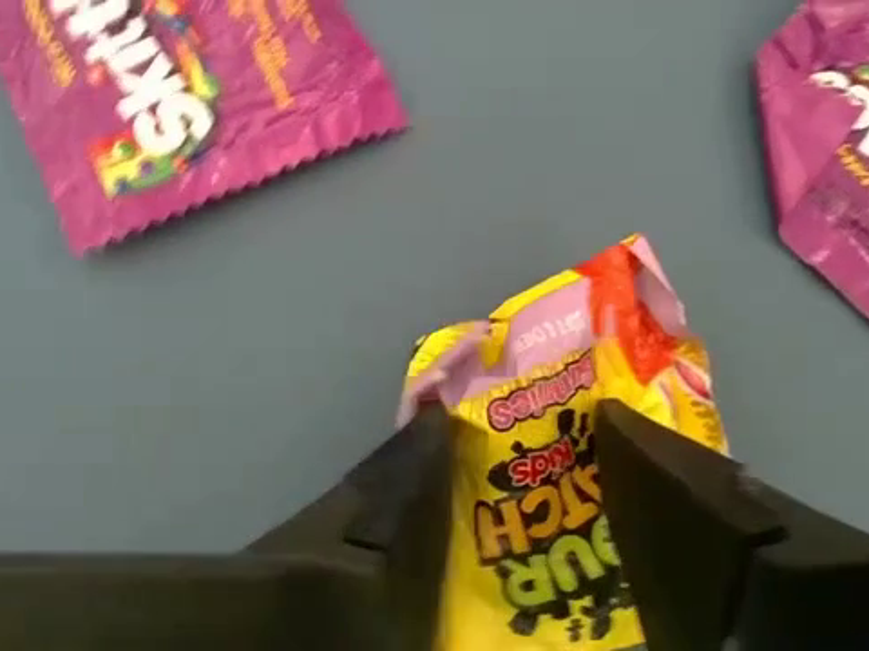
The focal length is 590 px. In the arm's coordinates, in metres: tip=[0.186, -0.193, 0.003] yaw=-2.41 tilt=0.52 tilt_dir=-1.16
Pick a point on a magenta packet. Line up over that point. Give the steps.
Magenta packet: pixel (180, 96)
Spot straight below the gripper: (518, 433)
Gap right in the picture ≈ -0.067 m
Gap up in the picture ≈ 0.068 m
Picture right, in the arm's axes = (cos(yaw), sin(yaw)) = (cos(-2.41), sin(-2.41)) = (-0.744, -0.668)
Picture up, in the arm's axes = (-sin(yaw), cos(yaw)) = (0.668, -0.744)
Move = gap right × picture right + gap up × picture up = -0.067 × (-0.744, -0.668) + 0.068 × (0.668, -0.744) = (0.095, -0.006) m
New position = tip + move = (0.186, -0.193) + (0.095, -0.006) = (0.281, -0.199) m
Length of the move = √(0.095² + (-0.006)²) = 0.095 m
Already lined up (within 0.02 m)? 0.095 ≥ 0.02, so no
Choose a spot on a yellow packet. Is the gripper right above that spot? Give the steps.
Yellow packet: pixel (582, 342)
Spot straight below the gripper: (518, 433)
Gap right in the picture ≈ 0.008 m
Gap up in the picture ≈ 0.015 m
Picture right, in the arm's axes = (cos(yaw), sin(yaw)) = (cos(-2.41), sin(-2.41)) = (-0.744, -0.668)
Picture up, in the arm's axes = (-sin(yaw), cos(yaw)) = (0.668, -0.744)
Move = gap right × picture right + gap up × picture up = 0.008 × (-0.744, -0.668) + 0.015 × (0.668, -0.744) = (0.004, -0.017) m
New position = tip + move = (0.186, -0.193) + (0.004, -0.017) = (0.190, -0.210) m
Length of the move = √(0.004² + (-0.017)²) = 0.017 m
Lined up (within 0.02 m)? 0.017 < 0.02, so yes
